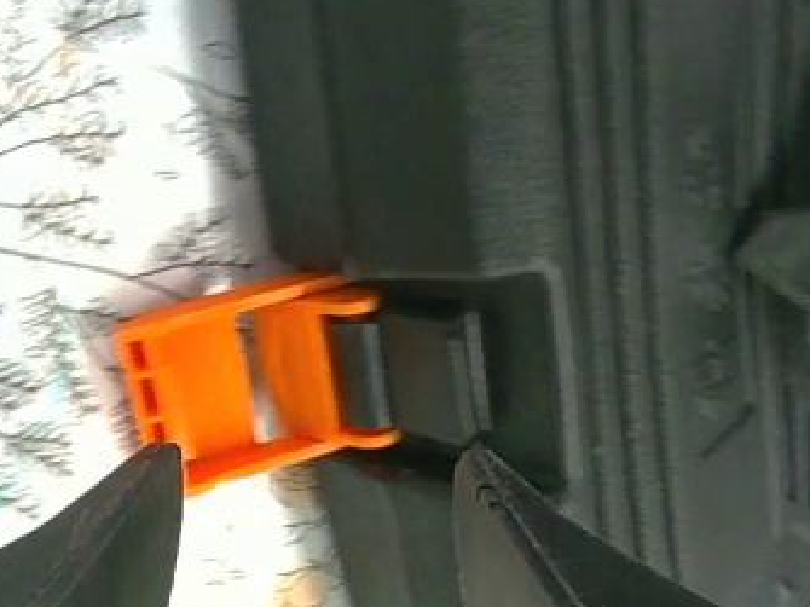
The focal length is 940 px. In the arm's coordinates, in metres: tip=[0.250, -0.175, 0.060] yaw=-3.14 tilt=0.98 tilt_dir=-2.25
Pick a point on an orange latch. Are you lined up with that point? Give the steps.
Orange latch: at (182, 351)
Going straight down, the gripper lands at: (170, 416)
Gap right in the image ≈ 0.004 m
Gap up in the image ≈ 0.012 m
Image right, in the arm's axes = (cos(yaw), sin(yaw)) = (cos(-3.14), sin(-3.14)) = (-1.000, -0.002)
Image up, in the arm's axes = (-sin(yaw), cos(yaw)) = (0.002, -1.000)
Move = gap right × image right + gap up × image up = 0.004 × (-1.000, -0.002) + 0.012 × (0.002, -1.000) = (-0.004, -0.012) m
New position = tip + move = (0.250, -0.175) + (-0.004, -0.012) = (0.246, -0.187) m
Distance to move = √((-0.004)² + (-0.012)²) = 0.013 m
Lined up (within 0.02 m)? 0.013 < 0.02, so yes
